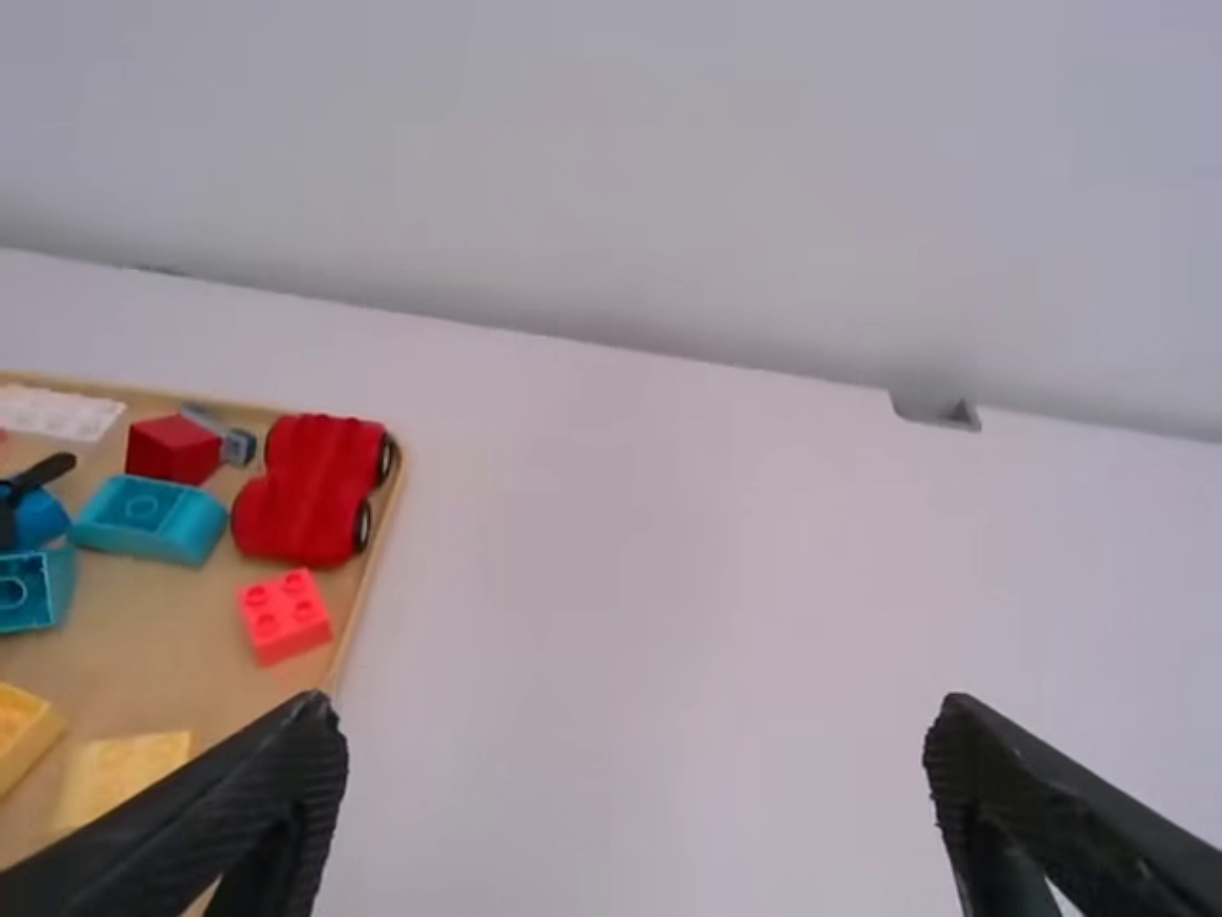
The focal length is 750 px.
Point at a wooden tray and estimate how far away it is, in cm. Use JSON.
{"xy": [174, 660], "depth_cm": 32.9}
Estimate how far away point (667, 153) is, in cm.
46.7
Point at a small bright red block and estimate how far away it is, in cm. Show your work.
Position in the image: (289, 612)
Opposite edges: (271, 578), (299, 654)
Apparent size = √((299 - 271)² + (654 - 578)²) = 81 px
Physical size ≈ 3.7 cm
Depth = focal length × physical size / apparent size = 750 × 3.7 / 81 = 34.3 cm
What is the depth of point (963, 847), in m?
0.085
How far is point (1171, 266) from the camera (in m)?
0.502
